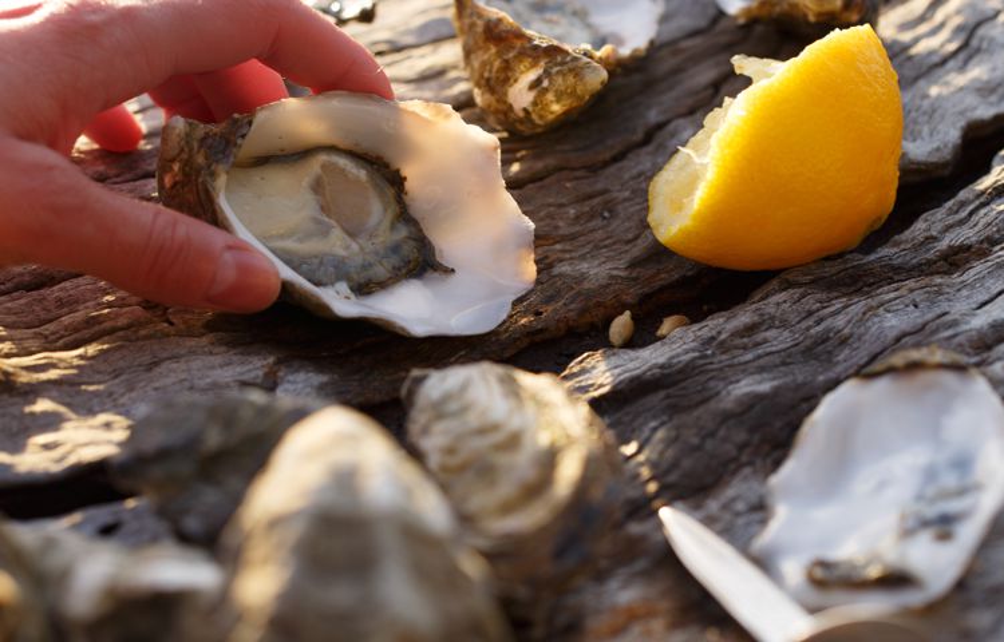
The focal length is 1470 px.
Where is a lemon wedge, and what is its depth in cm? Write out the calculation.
Location: (787, 159)
Edges: (678, 253), (894, 71)
Size in pixels = √((894 - 678)² + (253 - 71)²) = 282 px
Real size ≈ 7.1 cm
Distance = focal length · real size / size in pixels = 1470 · 7.1 / 282 = 37.0 cm
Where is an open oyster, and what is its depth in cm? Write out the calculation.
Location: (362, 207)
Edges: (163, 138), (533, 266)
Size in pixels = √((533 - 163)² + (266 - 138)²) = 392 px
Real size ≈ 10.3 cm
Distance = focal length · real size / size in pixels = 1470 · 10.3 / 392 = 38.6 cm
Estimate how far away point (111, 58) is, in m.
0.365
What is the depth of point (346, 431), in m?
0.268
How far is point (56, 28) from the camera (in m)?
0.361
